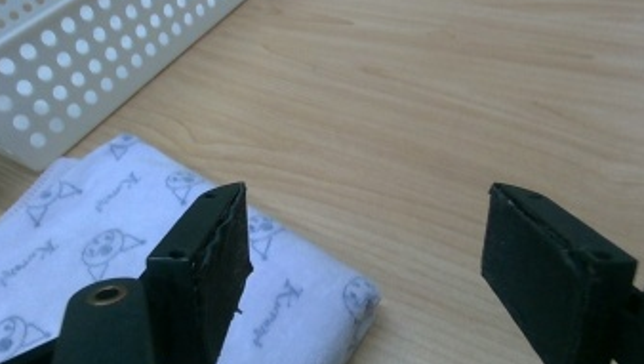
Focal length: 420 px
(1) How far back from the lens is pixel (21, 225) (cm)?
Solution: about 21.3 centimeters
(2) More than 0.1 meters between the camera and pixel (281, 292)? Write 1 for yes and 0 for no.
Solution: 1
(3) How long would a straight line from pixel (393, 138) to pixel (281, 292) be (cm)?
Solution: about 12.5 centimeters
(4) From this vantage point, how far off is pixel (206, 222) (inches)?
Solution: about 3.2 inches
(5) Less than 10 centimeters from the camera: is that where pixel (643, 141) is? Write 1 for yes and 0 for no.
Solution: 0
